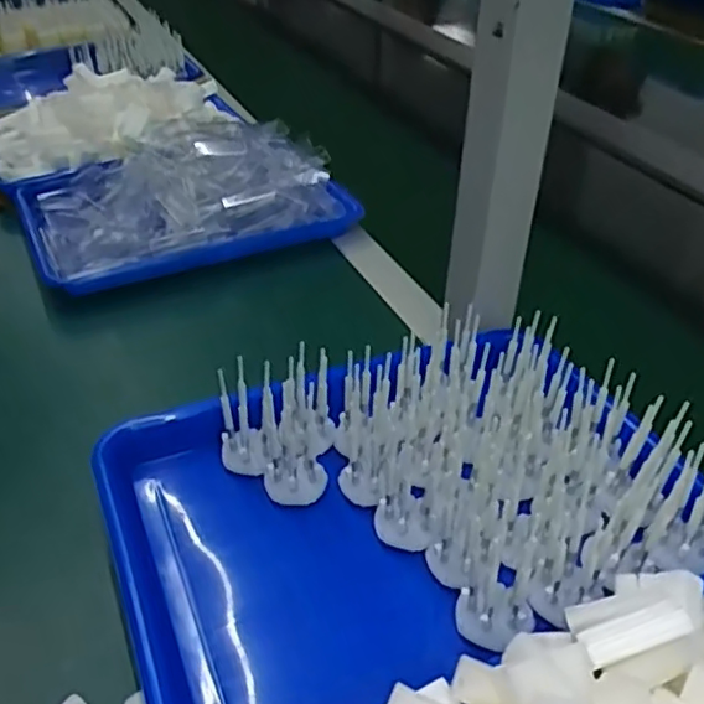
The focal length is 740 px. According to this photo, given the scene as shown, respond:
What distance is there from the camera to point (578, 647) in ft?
1.036

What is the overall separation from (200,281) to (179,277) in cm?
2.1

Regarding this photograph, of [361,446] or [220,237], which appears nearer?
[361,446]

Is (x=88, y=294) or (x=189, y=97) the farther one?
(x=189, y=97)

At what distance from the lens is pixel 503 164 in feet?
1.702

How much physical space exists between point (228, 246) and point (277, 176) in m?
0.112

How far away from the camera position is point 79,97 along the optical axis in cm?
92.0

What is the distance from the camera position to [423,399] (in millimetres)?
492

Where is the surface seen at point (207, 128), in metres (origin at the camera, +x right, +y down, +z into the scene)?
(-0.158, -0.243, 0.816)

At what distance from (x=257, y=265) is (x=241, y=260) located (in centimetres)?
1.7

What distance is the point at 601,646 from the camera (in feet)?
1.037

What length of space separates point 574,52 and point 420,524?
184.0 centimetres

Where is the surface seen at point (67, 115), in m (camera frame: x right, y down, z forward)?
(-0.359, -0.297, 0.938)

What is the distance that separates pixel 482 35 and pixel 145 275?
0.387 m

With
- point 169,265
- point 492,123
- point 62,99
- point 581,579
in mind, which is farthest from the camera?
point 62,99

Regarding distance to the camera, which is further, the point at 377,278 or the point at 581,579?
the point at 377,278

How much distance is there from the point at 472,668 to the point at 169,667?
5.87 inches

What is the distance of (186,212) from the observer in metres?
0.754

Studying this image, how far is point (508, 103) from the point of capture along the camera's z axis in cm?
49.0

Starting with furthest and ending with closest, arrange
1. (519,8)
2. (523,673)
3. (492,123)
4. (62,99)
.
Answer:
(62,99)
(492,123)
(519,8)
(523,673)

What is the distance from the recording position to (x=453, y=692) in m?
0.307

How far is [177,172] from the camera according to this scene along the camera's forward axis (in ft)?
2.532

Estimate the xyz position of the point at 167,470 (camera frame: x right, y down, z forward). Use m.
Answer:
(-0.121, 0.077, 0.478)
